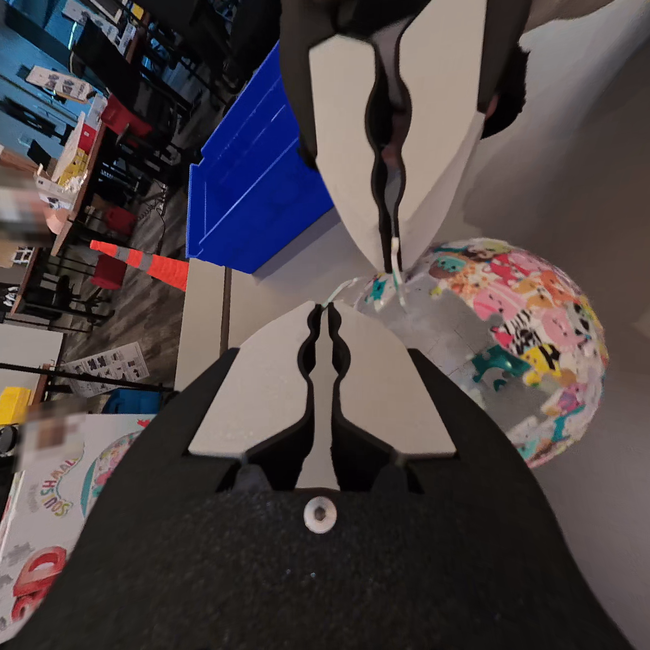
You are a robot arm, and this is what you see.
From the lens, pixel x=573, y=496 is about 0.164m away.
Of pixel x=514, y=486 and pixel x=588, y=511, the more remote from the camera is pixel x=588, y=511.
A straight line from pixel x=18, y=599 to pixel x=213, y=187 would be 0.555m long.
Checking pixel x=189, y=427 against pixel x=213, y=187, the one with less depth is pixel x=189, y=427.
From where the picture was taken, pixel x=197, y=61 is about 2.837m away.
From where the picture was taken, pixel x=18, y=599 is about 0.250m away.
